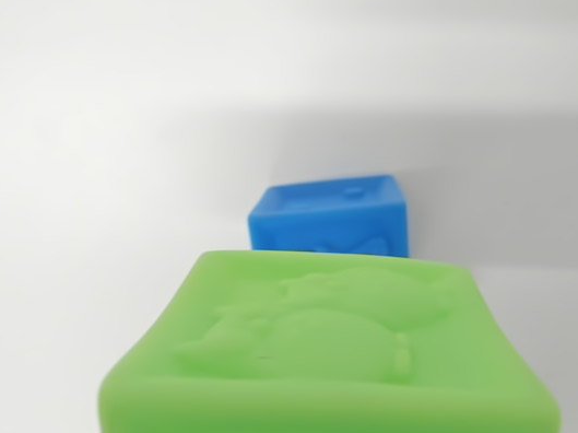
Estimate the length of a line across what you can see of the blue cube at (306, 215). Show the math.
Real span: about 5.3 cm
Edge pixels: (249, 215), (405, 215)
Span in the image = 405 - 249 = 156 px
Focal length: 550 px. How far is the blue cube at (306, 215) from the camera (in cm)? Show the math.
Distance from the camera = focal length * real span / span in the image = 550 * 5.3 / 156 = 18.7 cm
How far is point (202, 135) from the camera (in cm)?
23.0
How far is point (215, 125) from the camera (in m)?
0.229
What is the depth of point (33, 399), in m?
0.264
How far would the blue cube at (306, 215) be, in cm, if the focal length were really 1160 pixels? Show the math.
Distance from the camera = focal length * real span / span in the image = 1160 * 5.3 / 156 = 39.4 cm
